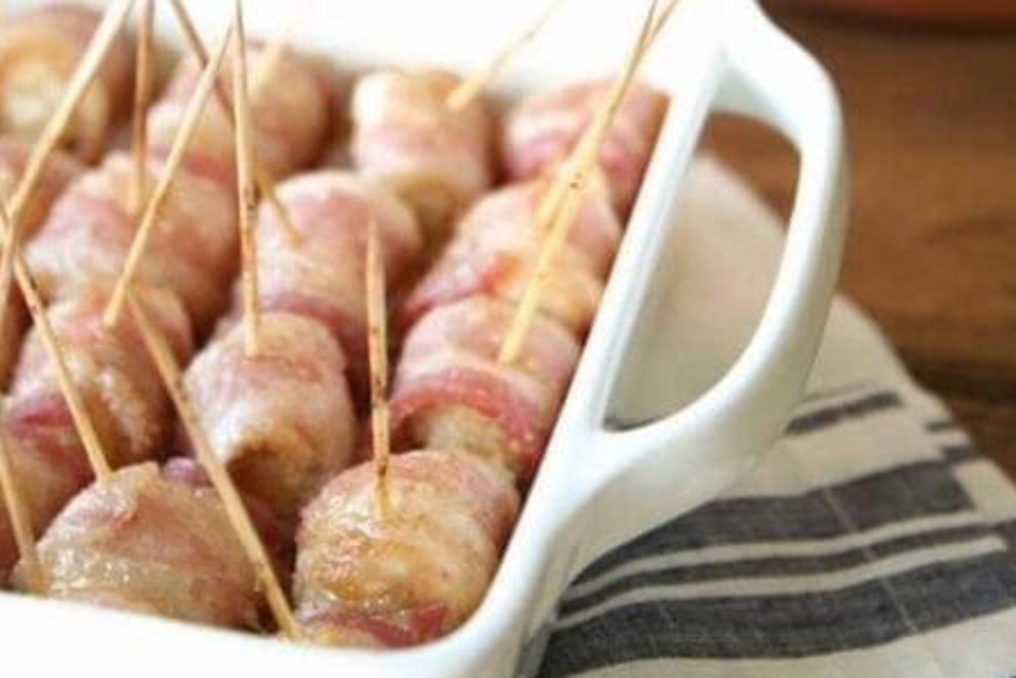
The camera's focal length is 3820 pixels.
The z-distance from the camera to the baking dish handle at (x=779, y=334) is 48.7 cm.
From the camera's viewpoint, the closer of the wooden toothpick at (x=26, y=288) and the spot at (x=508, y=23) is the wooden toothpick at (x=26, y=288).
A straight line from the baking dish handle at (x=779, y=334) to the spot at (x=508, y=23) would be 13.3 cm long.
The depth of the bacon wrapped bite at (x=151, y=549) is 48.8 cm.
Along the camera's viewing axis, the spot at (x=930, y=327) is 60.0 cm out.
